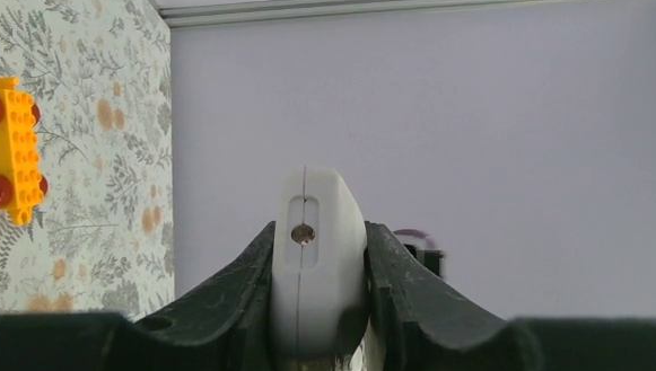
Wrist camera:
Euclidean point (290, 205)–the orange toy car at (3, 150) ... 14.6 in.
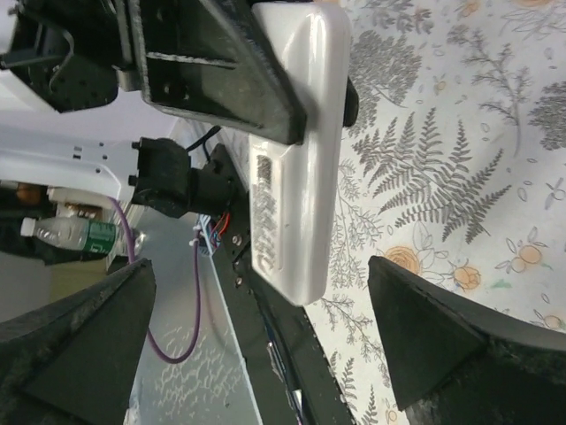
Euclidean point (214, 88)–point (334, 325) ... 10.8 in.
